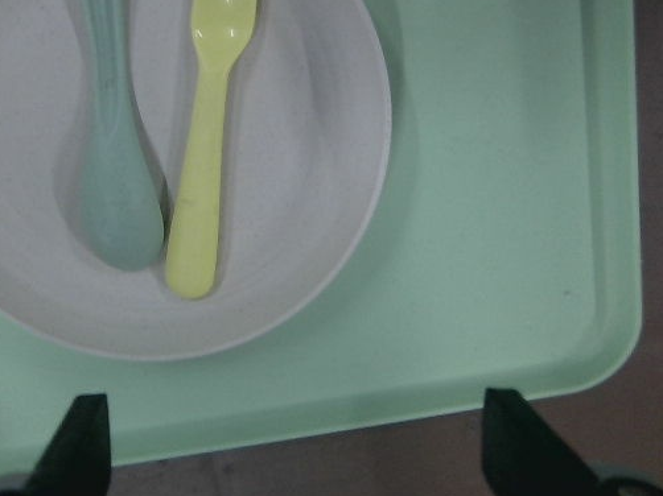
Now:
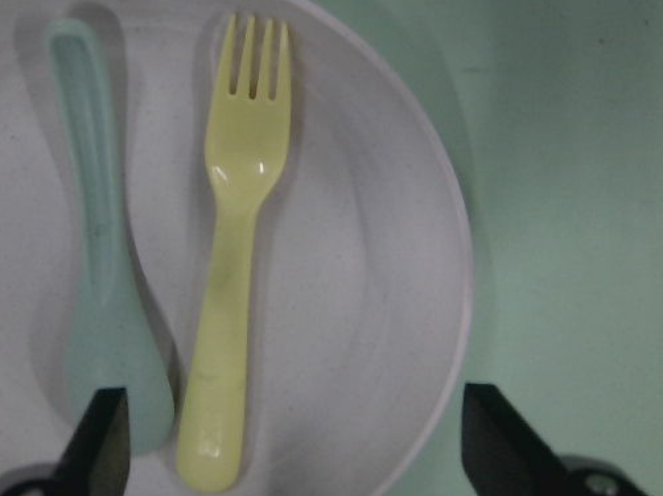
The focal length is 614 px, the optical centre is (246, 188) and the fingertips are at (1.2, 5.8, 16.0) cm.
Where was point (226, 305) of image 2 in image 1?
[204, 144]
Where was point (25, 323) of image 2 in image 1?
[49, 159]
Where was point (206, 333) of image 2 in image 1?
[189, 165]
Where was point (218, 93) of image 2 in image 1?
out of view
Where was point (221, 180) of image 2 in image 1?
[202, 44]
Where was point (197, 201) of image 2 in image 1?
[184, 62]
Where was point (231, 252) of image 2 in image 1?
[209, 102]
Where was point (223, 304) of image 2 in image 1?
[202, 143]
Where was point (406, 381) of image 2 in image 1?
[341, 208]
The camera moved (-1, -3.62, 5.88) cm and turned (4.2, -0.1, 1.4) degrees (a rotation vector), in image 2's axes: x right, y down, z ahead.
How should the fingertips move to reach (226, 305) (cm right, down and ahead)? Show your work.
In image 1: (204, 144)
Lens distortion: small
Corrected for the turn = (204, 144) rotated by (-4.2, 0.1, -1.4) degrees = (205, 190)
Parallax in y = 190 − 305 = -115 px
Pixels from centre = 190 − 188 = 2 px
Depth = (focal length × move down − pixels from centre × move ahead) ÷ parallax = (614 × (-3.62) − 2 × 5.88) ÷ (-115) = (-2222.68 − 11.76) ÷ (-115) = -2234.44 ÷ (-115) = 19.4 cm
Right of the camera = (x − centre x) × depth ÷ focal length = (226 − 246) × 19.4 ÷ 614 = -0.6 cm
Down from the camera = (y − centre y) × depth ÷ focal length = (305 − 188) × 19.4 ÷ 614 = 3.7 cm
From the fingertips = (right, down, depth) − fingertips = (-0.6, 3.7, 19.4) − (1.2, 5.8, 16.0) = (-1.8, -2.1, 3.4) cm
Between the fingers? no
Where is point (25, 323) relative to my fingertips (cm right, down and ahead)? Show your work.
In image 1: (49, 159)
Lens distortion: small
Corrected for the turn = (49, 159) rotated by (-4.2, 0.1, -1.4) degrees = (50, 209)
Parallax in y = 209 − 323 = -114 px
Pixels from centre = 209 − 188 = 21 px
Depth = (focal length × move down − pixels from centre × move ahead) ÷ parallax = (614 × (-3.62) − 21 × 5.88) ÷ (-114) = (-2222.68 − 123.48) ÷ (-114) = -2346.16 ÷ (-114) = 20.6 cm
Right of the camera = (x − centre x) × depth ÷ focal length = (25 − 246) × 20.6 ÷ 614 = -7.4 cm
Down from the camera = (y − centre y) × depth ÷ focal length = (323 − 188) × 20.6 ÷ 614 = 4.5 cm
From the fingertips = (right, down, depth) − fingertips = (-7.4, 4.5, 20.6) − (1.2, 5.8, 16.0) = (-8.6, -1.3, 4.6) cm
Between the fingers? no
